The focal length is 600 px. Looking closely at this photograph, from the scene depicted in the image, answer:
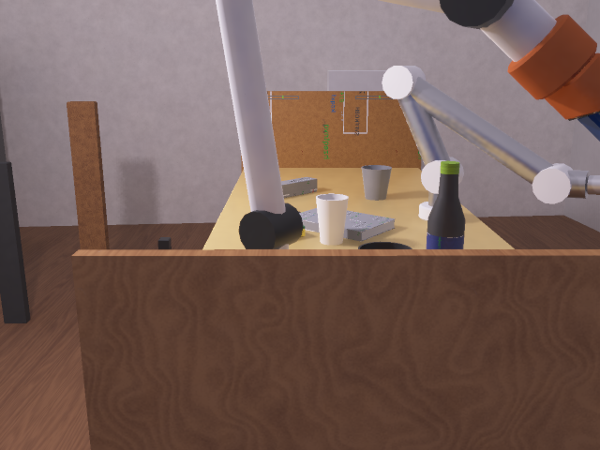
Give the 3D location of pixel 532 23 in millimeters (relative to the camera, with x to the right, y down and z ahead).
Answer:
(221, -191, 573)

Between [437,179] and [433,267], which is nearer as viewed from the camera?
[433,267]

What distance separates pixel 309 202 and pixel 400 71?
455mm

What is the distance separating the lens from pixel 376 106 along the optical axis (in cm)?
226.1

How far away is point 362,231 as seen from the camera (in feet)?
4.423

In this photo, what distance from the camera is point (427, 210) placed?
151.3cm

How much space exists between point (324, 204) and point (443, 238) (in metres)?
0.377

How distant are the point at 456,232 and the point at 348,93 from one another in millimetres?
1382

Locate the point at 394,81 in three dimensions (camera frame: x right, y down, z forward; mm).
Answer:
(233, -356, 1492)

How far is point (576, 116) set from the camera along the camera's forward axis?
0.614m

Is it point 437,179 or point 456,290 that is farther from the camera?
point 437,179

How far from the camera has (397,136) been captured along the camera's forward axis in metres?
2.290

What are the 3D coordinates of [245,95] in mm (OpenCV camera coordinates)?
(-78, -186, 862)

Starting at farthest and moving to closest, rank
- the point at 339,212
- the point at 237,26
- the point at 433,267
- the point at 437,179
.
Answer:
the point at 437,179 > the point at 339,212 > the point at 237,26 > the point at 433,267

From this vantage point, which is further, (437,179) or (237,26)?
(437,179)

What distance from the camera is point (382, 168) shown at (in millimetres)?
1801

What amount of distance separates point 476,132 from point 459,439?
958 millimetres

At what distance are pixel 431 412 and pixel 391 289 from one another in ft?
0.460

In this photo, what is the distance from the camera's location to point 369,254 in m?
0.571

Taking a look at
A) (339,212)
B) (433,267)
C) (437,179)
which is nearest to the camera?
(433,267)

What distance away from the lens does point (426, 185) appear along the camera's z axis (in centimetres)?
150.7

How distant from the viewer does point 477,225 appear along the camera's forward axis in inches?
58.45

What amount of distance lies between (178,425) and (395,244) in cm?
46.2
